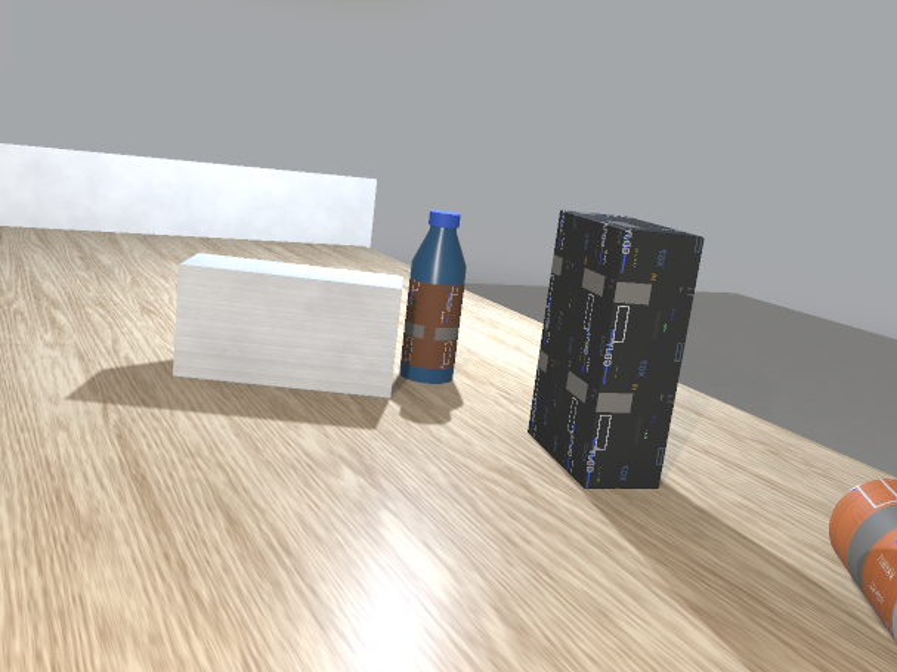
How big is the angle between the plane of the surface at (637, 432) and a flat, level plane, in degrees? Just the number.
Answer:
90
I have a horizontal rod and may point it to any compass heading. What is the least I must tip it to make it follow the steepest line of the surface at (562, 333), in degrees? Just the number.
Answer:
90
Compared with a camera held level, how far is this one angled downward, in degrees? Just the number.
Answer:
13
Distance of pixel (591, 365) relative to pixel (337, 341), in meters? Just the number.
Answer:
0.254
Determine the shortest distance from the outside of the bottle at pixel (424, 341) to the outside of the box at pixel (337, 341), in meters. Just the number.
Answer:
0.011
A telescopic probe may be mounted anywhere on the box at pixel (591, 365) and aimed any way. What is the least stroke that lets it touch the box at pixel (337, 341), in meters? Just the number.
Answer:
0.133
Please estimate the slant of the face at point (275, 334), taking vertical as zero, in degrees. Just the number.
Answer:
0
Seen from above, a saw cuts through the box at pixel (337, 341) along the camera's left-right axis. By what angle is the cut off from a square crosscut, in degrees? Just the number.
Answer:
86
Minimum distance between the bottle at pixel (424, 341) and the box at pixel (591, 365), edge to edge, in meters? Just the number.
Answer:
0.145
